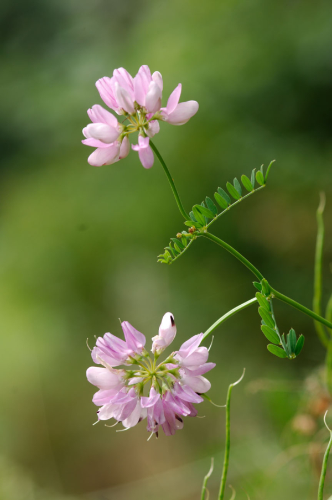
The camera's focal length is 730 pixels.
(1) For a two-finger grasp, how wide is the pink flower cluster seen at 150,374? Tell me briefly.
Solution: About 2.5 centimetres across.
